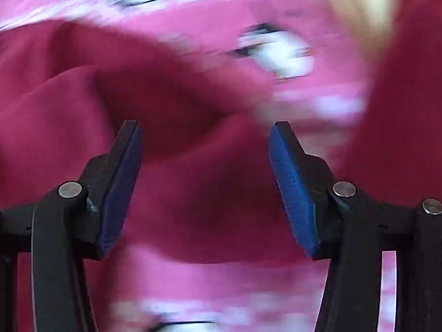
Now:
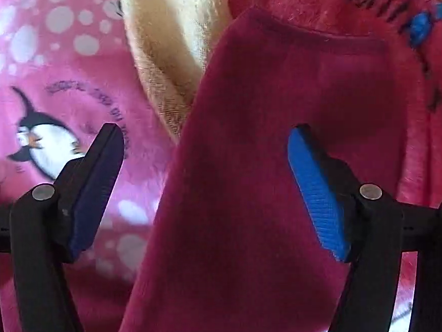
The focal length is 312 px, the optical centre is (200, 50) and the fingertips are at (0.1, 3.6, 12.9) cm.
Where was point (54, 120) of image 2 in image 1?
[293, 29]
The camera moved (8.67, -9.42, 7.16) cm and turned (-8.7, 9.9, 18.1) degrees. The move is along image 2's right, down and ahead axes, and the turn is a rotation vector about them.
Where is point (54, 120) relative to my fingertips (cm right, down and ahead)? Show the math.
Match in image 1: (293, 29)
Lens distortion: too large to triangulate
Estimated depth ≈ 14.7 cm
Right of the camera ≈ -7.6 cm
Down from the camera ≈ 3.6 cm
From the fingertips = (right, down, depth) − fingertips = (-7.6, 3.6, 14.7) − (0.1, 3.6, 12.9) = (-7.7, 0.0, 1.8) cm
If I closed now, would that point be between the fingertips? no
